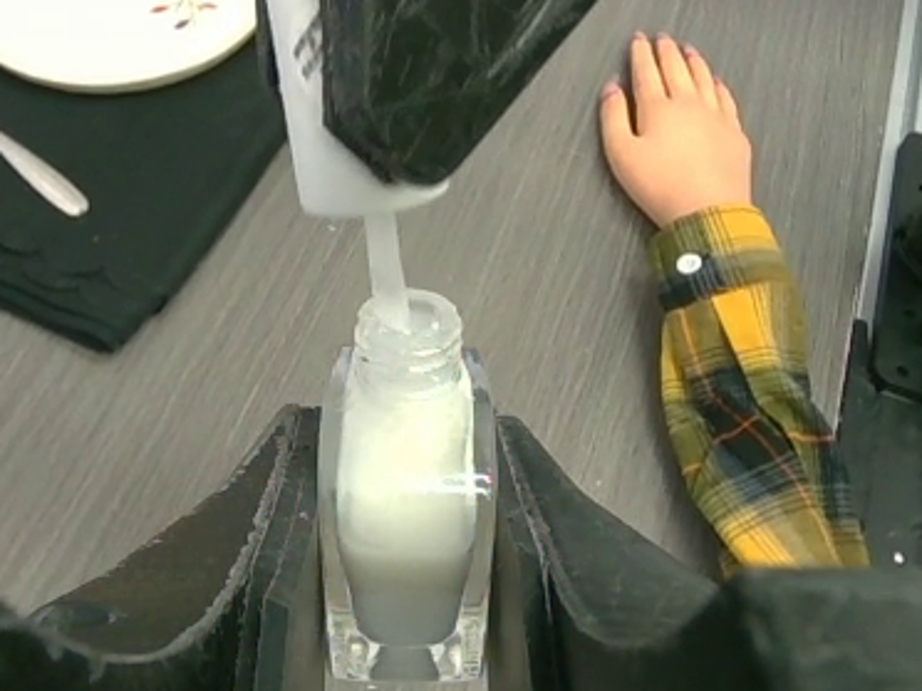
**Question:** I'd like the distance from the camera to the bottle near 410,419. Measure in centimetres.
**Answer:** It's about 11.4 cm away.

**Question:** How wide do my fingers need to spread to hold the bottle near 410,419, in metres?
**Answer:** Approximately 0.020 m.

